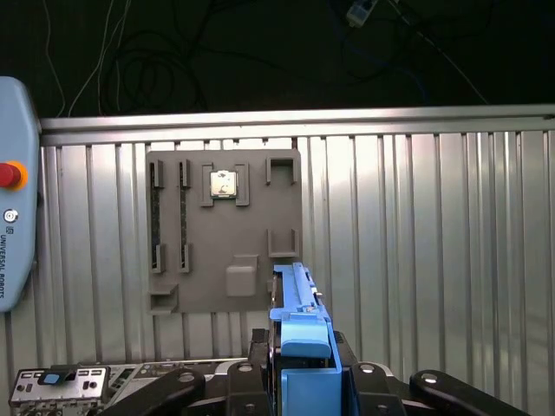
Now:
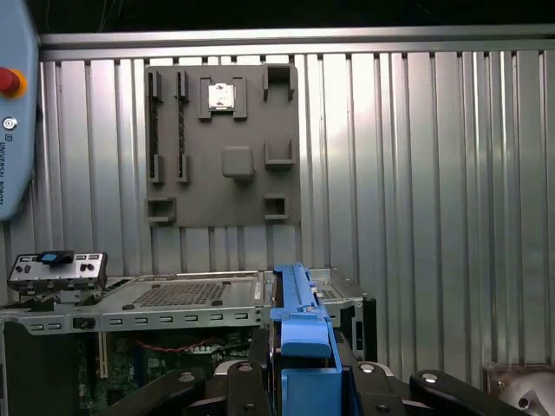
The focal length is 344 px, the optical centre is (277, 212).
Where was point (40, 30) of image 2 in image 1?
[40, 115]
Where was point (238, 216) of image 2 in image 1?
[240, 302]
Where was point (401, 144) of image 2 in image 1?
[405, 226]
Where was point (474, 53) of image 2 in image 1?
[479, 133]
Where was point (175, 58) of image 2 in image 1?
[177, 142]
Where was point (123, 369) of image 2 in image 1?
out of view
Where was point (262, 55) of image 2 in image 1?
[264, 138]
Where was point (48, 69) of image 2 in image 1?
[48, 154]
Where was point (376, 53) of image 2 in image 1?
[380, 134]
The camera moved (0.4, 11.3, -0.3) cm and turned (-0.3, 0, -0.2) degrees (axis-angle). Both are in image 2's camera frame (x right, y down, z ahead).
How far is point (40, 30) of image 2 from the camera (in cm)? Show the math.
In image 1: (40, 115)
Lens distortion: small
With the camera's turn undone = (40, 115) rotated by (0.3, 0, 0.2) degrees = (40, 112)
Parallax in y = 112 − 30 = 82 px
Pixels from centre = 112 − 212 = -100 px
Depth = (focal length × move down − pixels from centre × move ahead) ÷ parallax = (344 × 11.3 − (-100) × (-0.3)) ÷ 82 = (3887.2 − 30) ÷ 82 = 3857.2 ÷ 82 = 47.0 cm
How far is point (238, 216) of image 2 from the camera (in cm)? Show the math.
In image 1: (240, 302)
Lens distortion: small
With the camera's turn undone = (240, 302) rotated by (0.3, 0, 0.2) degrees = (240, 300)
Parallax in y = 300 − 216 = 84 px
Pixels from centre = 300 − 212 = 88 px
Depth = (focal length × move down − pixels from centre × move ahead) ÷ parallax = (344 × 11.3 − 88 × (-0.3)) ÷ 84 = (3887.2 − (-26.4)) ÷ 84 = 3913.6 ÷ 84 = 46.6 cm
